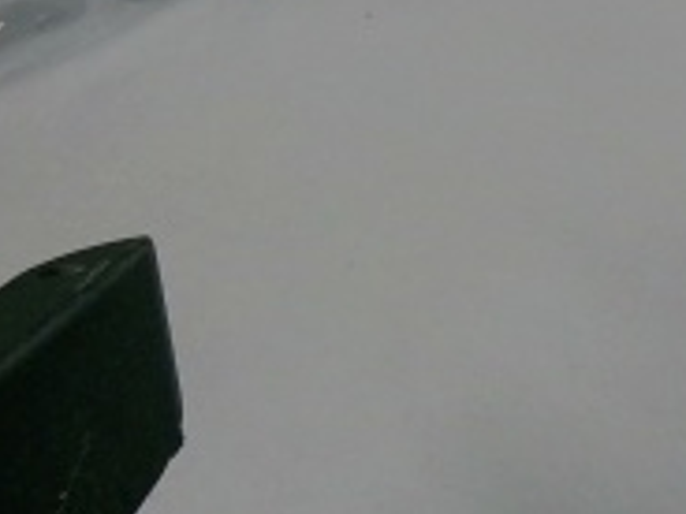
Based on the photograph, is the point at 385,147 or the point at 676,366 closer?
the point at 676,366

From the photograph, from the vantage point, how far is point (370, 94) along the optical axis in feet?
0.932

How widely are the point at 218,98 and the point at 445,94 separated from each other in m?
0.091

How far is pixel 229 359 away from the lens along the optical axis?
209 millimetres

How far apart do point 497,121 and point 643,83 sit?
47mm

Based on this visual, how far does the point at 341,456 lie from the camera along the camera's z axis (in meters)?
0.175

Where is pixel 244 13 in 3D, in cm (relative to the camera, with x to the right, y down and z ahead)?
(-4.0, -10.5, 36.8)

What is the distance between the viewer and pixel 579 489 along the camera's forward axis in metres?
0.149

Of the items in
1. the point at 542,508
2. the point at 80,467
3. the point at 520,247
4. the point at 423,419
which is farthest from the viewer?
the point at 520,247

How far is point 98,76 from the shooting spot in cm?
36.1

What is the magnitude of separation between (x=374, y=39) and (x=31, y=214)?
0.439ft

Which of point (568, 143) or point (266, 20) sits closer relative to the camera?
point (568, 143)

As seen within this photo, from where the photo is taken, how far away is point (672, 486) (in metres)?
0.143

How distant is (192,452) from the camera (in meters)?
0.190

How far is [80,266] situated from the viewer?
0.087 m

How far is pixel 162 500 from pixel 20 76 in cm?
25.8

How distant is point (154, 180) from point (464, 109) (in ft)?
0.342

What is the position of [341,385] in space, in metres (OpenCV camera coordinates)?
(0.000, 0.030, 0.190)

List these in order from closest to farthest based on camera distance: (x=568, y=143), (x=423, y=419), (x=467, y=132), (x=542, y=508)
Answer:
(x=542, y=508) < (x=423, y=419) < (x=568, y=143) < (x=467, y=132)

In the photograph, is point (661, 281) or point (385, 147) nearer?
point (661, 281)

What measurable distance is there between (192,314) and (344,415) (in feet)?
0.203

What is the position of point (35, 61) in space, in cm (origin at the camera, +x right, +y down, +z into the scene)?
(-13.1, -8.6, 39.3)

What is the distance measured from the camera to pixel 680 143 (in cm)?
21.3
